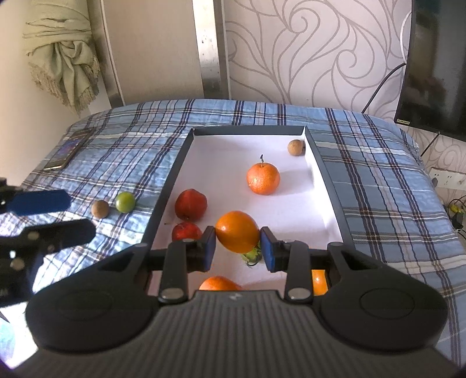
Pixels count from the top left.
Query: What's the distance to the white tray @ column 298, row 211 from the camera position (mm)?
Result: That's 229 mm.
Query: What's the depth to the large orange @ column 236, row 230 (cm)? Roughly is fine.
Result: 13 cm, roughly.
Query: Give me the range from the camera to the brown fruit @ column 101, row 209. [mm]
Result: That's 233 mm.
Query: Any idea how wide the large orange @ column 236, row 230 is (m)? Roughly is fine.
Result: Best guess: 0.03 m.
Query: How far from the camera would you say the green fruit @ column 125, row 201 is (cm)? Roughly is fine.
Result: About 24 cm from the camera.
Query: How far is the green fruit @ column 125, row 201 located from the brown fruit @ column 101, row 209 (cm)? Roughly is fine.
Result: They're about 4 cm apart.
